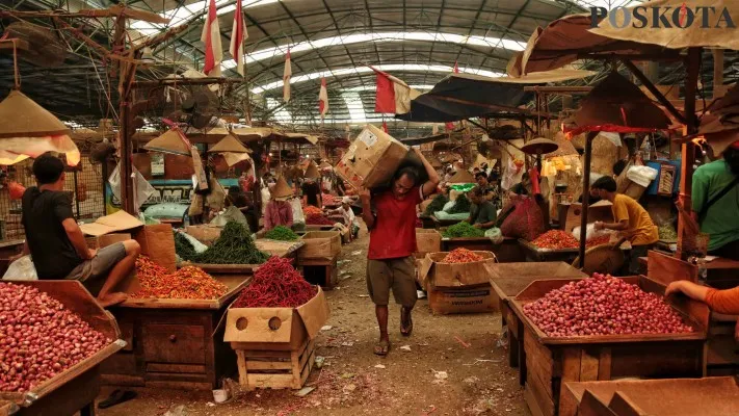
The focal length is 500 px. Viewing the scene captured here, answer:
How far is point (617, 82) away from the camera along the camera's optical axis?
446 centimetres

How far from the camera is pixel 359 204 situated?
634 centimetres

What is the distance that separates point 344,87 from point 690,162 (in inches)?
1202

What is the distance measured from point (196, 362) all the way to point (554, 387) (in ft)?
9.30

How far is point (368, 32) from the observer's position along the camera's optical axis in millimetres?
20938

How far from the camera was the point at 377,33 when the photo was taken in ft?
72.1

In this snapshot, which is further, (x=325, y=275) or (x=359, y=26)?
(x=359, y=26)

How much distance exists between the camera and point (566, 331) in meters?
3.13

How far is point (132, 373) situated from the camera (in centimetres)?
432

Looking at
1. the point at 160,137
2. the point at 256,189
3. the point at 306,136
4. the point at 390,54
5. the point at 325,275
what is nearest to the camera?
the point at 160,137

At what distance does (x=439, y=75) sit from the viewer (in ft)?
97.4

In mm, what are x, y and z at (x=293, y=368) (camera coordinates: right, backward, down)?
(-624, -4137, 1321)

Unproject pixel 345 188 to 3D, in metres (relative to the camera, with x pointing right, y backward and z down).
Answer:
(-1.15, -24.22, -0.93)

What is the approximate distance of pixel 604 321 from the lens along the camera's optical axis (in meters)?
3.19

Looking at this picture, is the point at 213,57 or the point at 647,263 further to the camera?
the point at 213,57

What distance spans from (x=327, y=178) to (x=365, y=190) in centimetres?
1915

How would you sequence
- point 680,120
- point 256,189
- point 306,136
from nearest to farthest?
point 680,120, point 256,189, point 306,136

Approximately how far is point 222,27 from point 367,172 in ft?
46.5

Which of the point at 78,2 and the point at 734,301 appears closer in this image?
the point at 734,301

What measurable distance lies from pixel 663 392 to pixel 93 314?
3486mm

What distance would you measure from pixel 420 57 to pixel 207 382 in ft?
80.2

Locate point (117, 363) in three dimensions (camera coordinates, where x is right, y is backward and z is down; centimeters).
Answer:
(-217, -434, 134)

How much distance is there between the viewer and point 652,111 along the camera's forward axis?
14.4 ft
